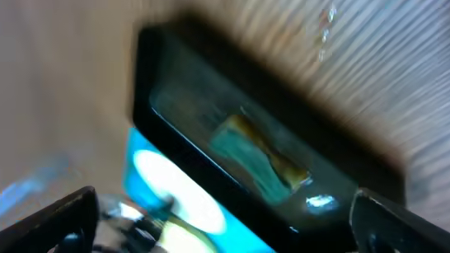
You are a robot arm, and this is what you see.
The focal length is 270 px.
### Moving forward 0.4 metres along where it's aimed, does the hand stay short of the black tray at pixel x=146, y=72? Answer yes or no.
No

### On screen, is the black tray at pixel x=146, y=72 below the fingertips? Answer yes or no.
No

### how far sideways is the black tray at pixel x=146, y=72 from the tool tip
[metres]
Left 0.086 metres

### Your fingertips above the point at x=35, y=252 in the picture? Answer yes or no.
Yes

